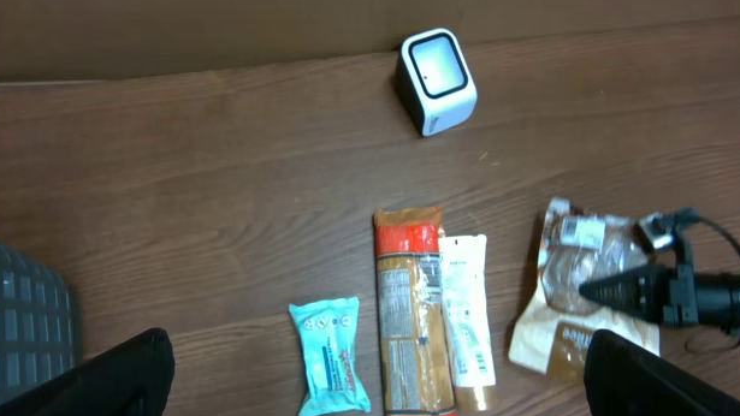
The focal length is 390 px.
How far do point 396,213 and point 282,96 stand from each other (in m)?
0.254

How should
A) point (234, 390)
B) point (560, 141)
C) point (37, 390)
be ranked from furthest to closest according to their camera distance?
1. point (560, 141)
2. point (234, 390)
3. point (37, 390)

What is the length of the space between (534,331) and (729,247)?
37.6cm

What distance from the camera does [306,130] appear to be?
0.581 m

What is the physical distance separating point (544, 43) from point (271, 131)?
19.82 inches

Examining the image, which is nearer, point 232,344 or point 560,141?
point 232,344

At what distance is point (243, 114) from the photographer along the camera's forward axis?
22.81 inches

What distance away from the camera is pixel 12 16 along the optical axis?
487 millimetres

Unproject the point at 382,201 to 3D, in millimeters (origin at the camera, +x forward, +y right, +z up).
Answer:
(554, 17, 9)

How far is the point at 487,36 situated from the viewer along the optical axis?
26.37 inches

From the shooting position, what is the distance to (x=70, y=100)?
559 millimetres

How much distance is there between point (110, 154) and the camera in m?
0.537

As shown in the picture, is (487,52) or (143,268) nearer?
(143,268)

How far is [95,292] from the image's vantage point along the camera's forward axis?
473mm

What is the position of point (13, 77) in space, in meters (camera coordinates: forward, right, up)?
(0.566, -0.514, 0.188)

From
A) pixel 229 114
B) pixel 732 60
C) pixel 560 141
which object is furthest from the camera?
pixel 732 60

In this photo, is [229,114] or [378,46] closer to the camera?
[229,114]

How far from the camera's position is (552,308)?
49.3 centimetres

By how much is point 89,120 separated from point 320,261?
385mm

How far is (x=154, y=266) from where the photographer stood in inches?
19.37

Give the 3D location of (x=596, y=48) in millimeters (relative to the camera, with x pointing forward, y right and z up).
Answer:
(702, 410, 289)

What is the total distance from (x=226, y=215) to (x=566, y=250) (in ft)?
1.463

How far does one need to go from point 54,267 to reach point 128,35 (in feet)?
1.050
